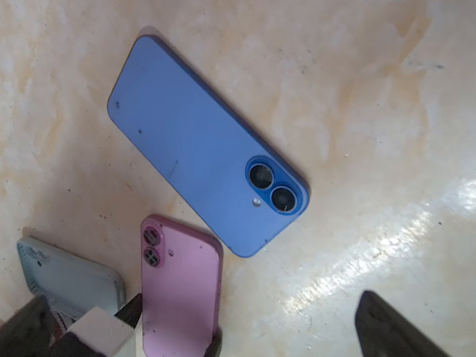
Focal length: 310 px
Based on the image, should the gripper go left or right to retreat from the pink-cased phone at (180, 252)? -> right
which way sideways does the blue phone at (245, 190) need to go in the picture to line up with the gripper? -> left
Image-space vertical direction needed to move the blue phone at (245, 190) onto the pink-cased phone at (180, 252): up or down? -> down
